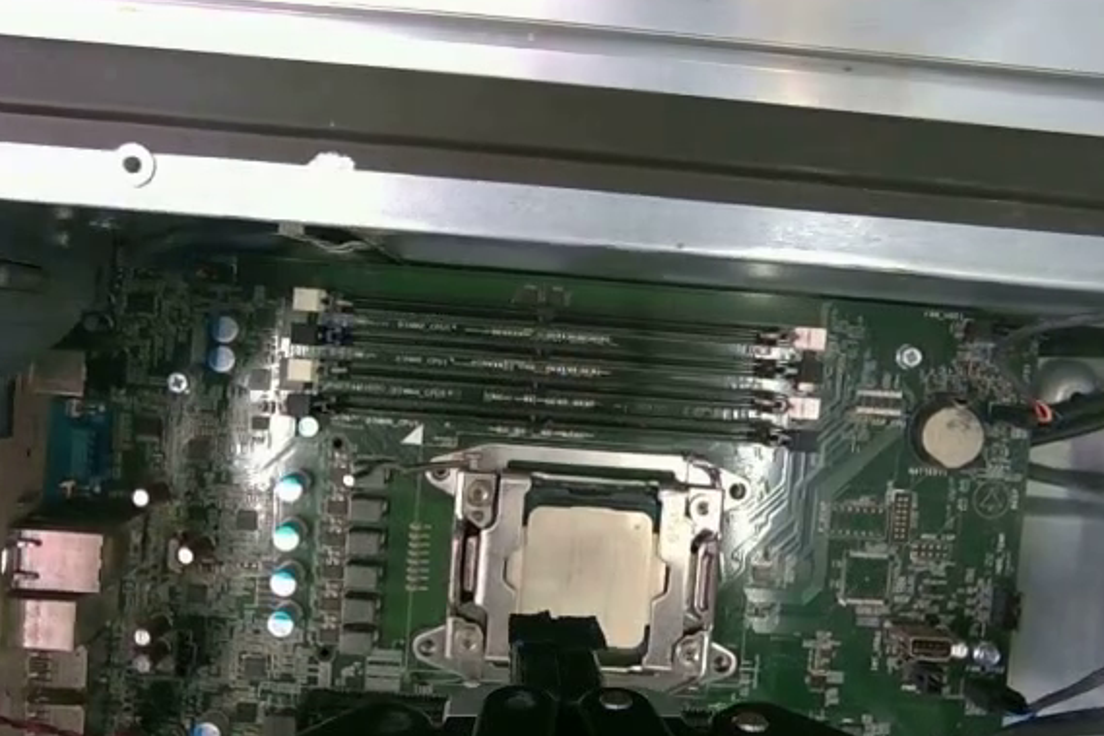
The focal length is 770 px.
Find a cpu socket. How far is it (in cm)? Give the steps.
Pixel: (606, 536)
Endpoints: (452, 559), (717, 576)
Size in the image = sqrt((717 - 452)^2 + (576 - 559)^2) = 266 px
Physical size: about 8.4 cm
Depth = focal length * physical size / size in the image = 770 * 8.4 / 266 = 24.3 cm
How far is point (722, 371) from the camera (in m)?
0.24
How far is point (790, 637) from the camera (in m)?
0.25
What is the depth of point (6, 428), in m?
0.21
